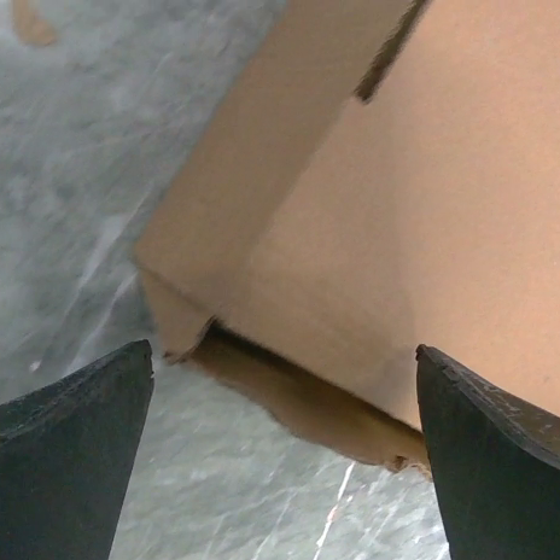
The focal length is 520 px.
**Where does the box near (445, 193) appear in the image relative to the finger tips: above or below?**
above

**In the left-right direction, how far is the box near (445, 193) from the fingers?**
right: 1.8 in

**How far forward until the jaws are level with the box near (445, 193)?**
1.5 in

